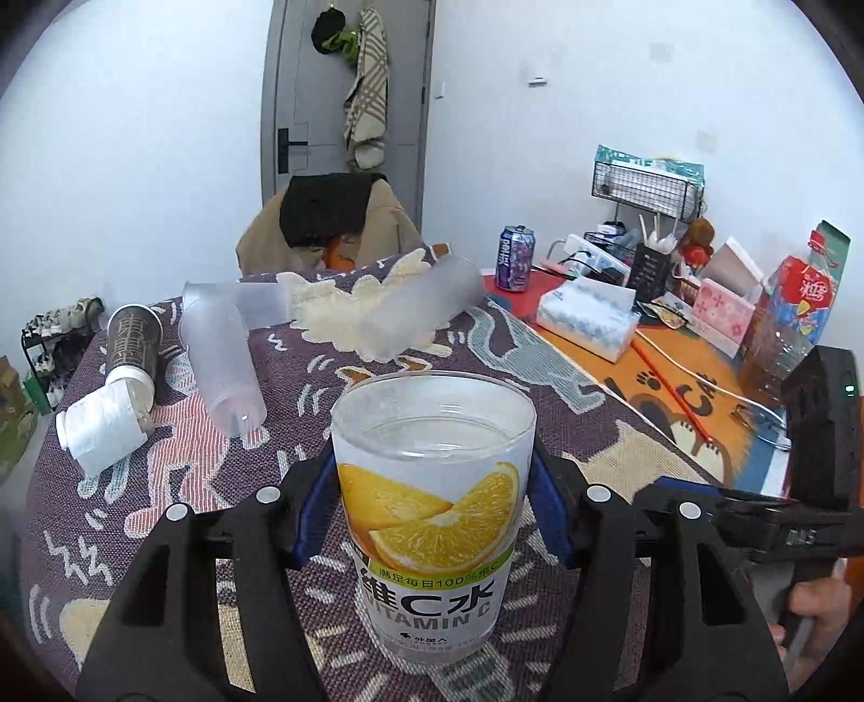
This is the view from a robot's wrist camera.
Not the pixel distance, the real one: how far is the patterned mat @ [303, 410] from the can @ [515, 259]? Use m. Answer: From the patterned mat @ [303, 410] to the can @ [515, 259] it is 0.433 m.
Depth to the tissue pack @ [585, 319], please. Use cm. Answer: Looking through the camera, the tissue pack @ [585, 319] is about 42.6 cm away.
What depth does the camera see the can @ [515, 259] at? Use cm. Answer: The camera is separated from the can @ [515, 259] by 56.1 cm.
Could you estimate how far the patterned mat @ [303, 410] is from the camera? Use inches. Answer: The distance between the lens and the patterned mat @ [303, 410] is 11.9 in.
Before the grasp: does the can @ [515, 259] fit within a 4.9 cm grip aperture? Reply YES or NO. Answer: NO
